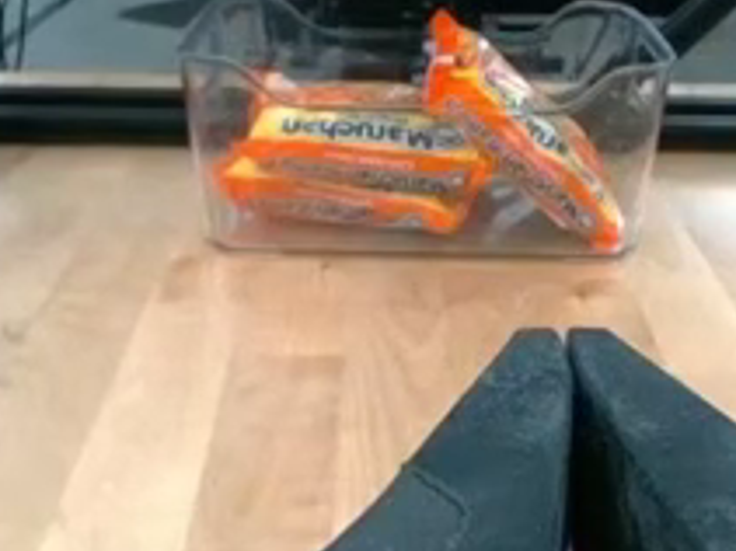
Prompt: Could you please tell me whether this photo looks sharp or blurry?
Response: Somewhat blurry

Prompt: How far from the camera would you say pixel <706, 486> is? I need it in millimetres. Return JSON.
Response: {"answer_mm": 72}

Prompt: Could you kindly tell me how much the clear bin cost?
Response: I can't tell from a photo

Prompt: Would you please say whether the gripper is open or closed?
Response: Closed, or very nearly so

Prompt: I need to know which is nearer the camera, pixel <68, 263> or pixel <347, 33>. Return JSON.
Response: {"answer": "pixel <68, 263>"}

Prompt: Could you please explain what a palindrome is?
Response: A palindrome is a word or phrase that reads the same forwards and backwards, such as "level".

Prompt: Less than 1000 millimeters from the camera: is that where the orange packets @ <420, 151> is? Return JSON.
Response: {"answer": true}

